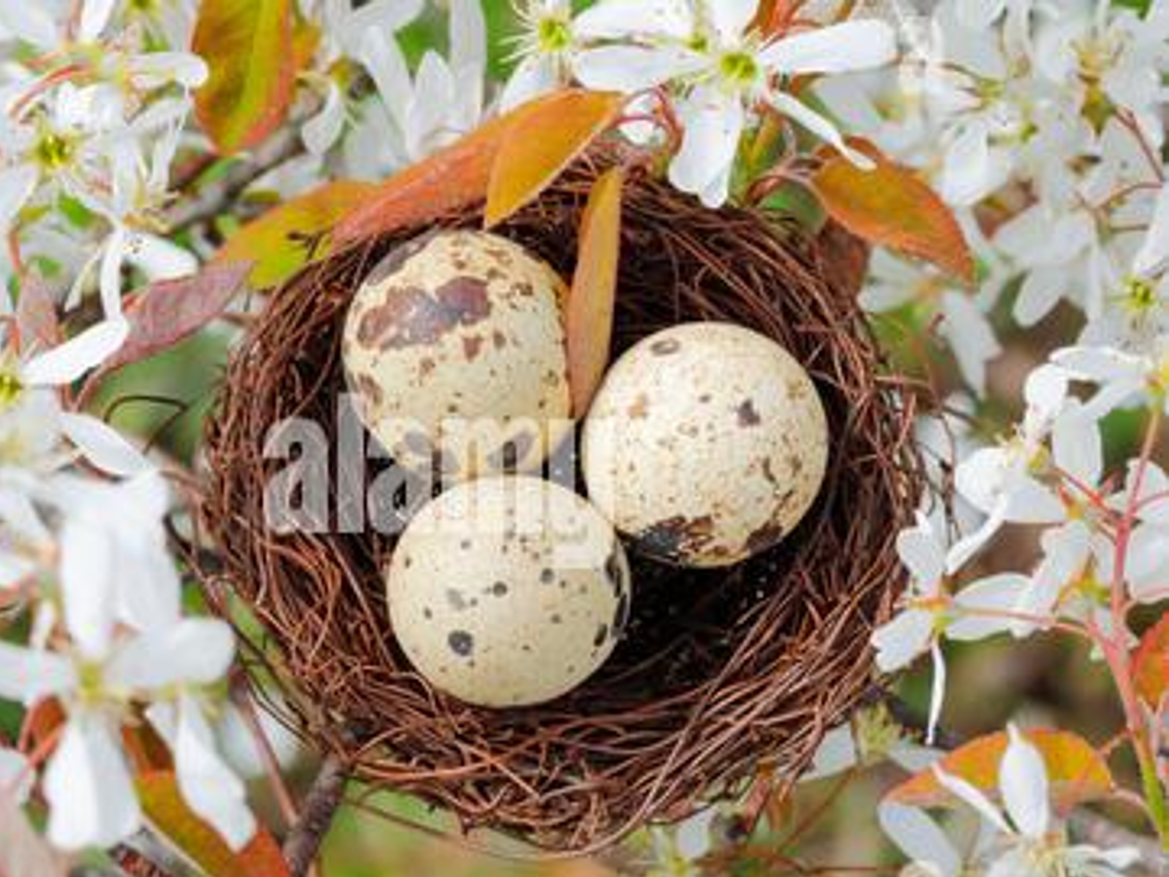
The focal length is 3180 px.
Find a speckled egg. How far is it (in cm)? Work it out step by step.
Position in the image: (706, 446)
Edge pixels: (599, 508), (813, 384)
Size in the image = √((813 - 599)² + (508 - 384)²) = 247 px
Real size ≈ 2.9 cm
Distance = focal length · real size / size in the image = 3180 · 2.9 / 247 = 37.3 cm
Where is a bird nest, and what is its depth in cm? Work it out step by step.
Position in the image: (680, 638)
Edge pixels: (264, 625), (920, 475)
Size in the image = √((920 - 264)² + (625 - 475)²) = 673 px
Real size ≈ 8.1 cm
Distance = focal length · real size / size in the image = 3180 · 8.1 / 673 = 38.3 cm
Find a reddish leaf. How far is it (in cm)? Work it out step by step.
Position in the image: (595, 290)
Edge pixels: (579, 417), (608, 170)
Size in the image = √((608 - 579)² + (417 - 170)²) = 249 px
Real size ≈ 3.0 cm
Distance = focal length · real size / size in the image = 3180 · 3.0 / 249 = 38.3 cm
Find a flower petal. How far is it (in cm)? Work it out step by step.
Position in the image: (89, 787)
Edge pixels: (86, 712), (92, 846)
Size in the image = √((92 - 86)² + (846 - 712)²) = 134 px
Real size ≈ 1.2 cm
Distance = focal length · real size / size in the image = 3180 · 1.2 / 134 = 28.5 cm
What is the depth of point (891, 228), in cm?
36.7
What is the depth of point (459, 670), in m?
0.37
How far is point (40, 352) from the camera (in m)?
0.36
